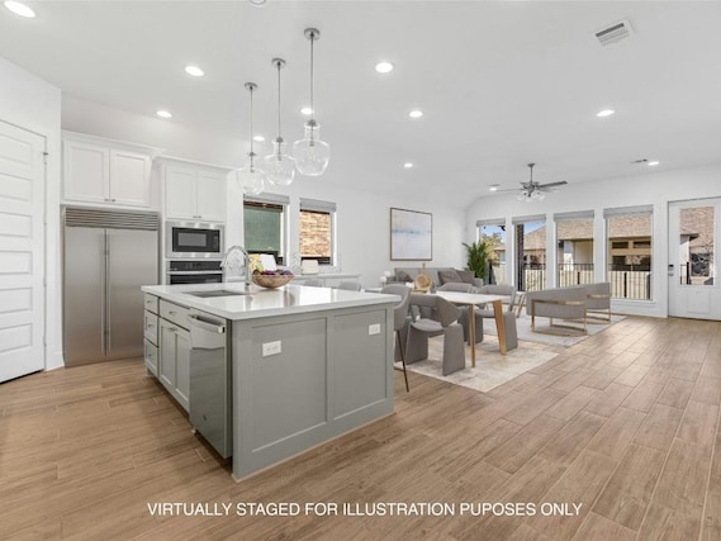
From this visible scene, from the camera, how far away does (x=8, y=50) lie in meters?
3.09

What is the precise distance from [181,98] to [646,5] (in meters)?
4.22

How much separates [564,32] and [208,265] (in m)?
4.53

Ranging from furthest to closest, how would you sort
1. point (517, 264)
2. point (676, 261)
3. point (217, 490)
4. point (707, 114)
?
point (517, 264) > point (676, 261) > point (707, 114) > point (217, 490)

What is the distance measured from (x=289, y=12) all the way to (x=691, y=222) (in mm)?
8228

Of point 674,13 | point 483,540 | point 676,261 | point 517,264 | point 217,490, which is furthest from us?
point 517,264

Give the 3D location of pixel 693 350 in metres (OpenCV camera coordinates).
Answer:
(4.22, 1.01, 4.39)

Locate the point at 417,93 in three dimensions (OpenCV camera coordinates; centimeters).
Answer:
(61, -188, 372)

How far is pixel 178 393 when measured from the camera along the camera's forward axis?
2616 mm

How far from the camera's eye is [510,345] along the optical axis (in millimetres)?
4402

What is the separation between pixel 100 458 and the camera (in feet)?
6.75

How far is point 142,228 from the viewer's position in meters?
4.28

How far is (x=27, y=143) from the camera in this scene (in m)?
3.46

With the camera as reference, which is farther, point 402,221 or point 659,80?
point 402,221

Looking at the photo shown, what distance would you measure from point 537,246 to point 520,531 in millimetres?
8603

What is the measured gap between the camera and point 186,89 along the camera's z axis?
146 inches

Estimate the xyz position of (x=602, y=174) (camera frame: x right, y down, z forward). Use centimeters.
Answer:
(504, -200, 725)

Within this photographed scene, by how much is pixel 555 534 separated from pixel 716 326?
23.2ft

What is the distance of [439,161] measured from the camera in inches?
252

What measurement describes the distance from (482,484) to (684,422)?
1772mm

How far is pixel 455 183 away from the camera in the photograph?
8112 millimetres

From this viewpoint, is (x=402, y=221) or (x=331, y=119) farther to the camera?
(x=402, y=221)
